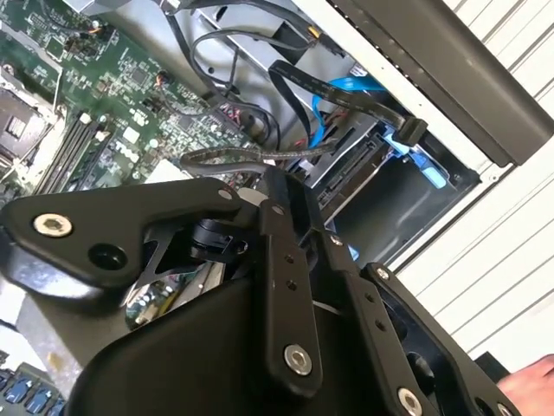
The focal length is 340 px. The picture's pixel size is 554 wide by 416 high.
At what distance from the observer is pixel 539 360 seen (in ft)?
1.891

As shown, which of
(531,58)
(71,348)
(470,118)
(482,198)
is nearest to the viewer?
(71,348)

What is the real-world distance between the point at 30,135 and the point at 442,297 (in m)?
0.503

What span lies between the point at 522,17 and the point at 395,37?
0.229 metres

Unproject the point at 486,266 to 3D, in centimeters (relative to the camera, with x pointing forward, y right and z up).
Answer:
(39.7, 24.7, -7.0)

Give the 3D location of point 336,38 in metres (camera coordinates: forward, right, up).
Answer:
(0.173, 0.031, 0.085)

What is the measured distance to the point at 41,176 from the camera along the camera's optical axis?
372 millimetres

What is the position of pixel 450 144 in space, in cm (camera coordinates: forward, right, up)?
(18.8, 9.6, 3.4)

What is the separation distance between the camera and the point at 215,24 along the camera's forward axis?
0.792ft

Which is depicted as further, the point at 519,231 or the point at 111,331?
the point at 519,231

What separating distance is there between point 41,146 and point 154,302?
0.708 ft

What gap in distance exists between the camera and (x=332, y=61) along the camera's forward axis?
242mm

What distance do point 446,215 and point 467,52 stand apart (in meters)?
0.089

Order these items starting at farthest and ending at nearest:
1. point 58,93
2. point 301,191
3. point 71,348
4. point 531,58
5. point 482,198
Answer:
point 482,198 → point 58,93 → point 531,58 → point 301,191 → point 71,348

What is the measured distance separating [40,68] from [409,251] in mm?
376

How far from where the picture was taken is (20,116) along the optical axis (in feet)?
1.146

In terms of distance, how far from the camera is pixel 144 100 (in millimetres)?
340

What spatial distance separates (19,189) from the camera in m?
0.382

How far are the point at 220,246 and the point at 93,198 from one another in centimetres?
4.3

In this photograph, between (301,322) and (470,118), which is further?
(470,118)

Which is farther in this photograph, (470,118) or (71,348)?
(470,118)

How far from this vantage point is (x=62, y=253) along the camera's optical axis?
2.53 inches

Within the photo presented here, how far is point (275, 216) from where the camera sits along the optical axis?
0.120 metres
